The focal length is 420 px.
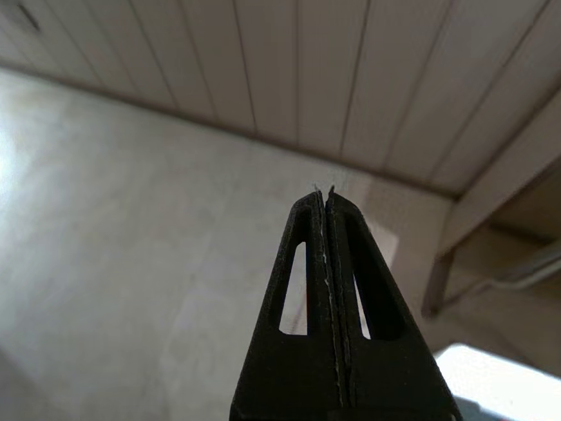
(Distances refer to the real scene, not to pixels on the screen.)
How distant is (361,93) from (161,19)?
471 millimetres

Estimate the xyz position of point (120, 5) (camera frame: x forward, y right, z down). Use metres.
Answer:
(0.946, -0.355, -0.456)

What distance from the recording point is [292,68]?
912mm

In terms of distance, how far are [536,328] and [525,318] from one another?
0.038 meters

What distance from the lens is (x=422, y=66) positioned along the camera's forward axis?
30.04 inches

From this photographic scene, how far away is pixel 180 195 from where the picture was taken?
1.238m

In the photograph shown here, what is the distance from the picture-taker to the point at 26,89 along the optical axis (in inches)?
56.24

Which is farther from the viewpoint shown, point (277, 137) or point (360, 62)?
point (277, 137)

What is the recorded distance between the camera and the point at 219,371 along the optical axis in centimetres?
105.6

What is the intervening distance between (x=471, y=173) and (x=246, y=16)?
626 millimetres

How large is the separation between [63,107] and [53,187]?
284 mm

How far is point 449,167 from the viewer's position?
102.0 centimetres

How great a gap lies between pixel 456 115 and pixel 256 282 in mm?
637

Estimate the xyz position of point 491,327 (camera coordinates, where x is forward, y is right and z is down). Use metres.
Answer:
(1.119, 0.577, 0.320)

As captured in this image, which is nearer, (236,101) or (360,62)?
(360,62)

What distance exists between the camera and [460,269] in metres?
1.164

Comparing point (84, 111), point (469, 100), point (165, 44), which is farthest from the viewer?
point (84, 111)

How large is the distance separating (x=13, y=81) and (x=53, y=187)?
45.7cm

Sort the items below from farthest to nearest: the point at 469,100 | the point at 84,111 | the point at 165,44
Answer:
the point at 84,111 > the point at 165,44 > the point at 469,100

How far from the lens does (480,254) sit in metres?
1.176

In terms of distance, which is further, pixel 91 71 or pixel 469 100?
pixel 91 71

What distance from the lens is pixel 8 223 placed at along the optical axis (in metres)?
1.262

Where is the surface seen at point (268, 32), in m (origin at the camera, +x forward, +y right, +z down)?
(0.839, -0.023, -0.352)
